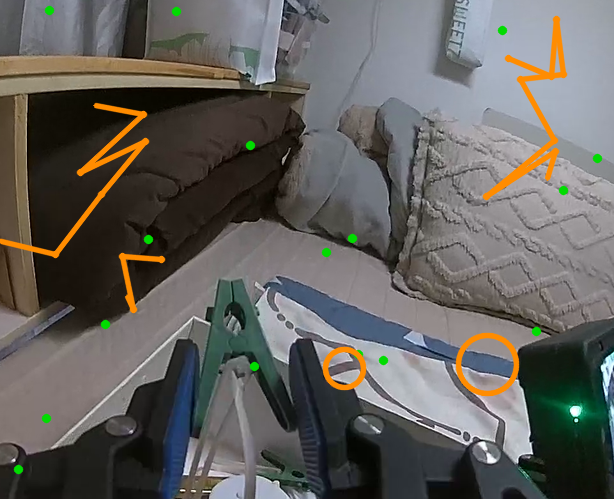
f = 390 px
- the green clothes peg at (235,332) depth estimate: 11.5 centimetres
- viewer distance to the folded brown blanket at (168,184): 43.1 centimetres
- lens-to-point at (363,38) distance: 109.1 centimetres
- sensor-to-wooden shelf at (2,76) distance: 23.3 centimetres
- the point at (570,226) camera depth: 70.5 centimetres
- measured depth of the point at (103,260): 37.2 centimetres
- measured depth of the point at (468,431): 42.1 centimetres
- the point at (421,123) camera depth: 81.3 centimetres
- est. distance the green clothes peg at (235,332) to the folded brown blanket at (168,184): 35.9 centimetres
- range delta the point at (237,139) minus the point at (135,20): -10.7 centimetres
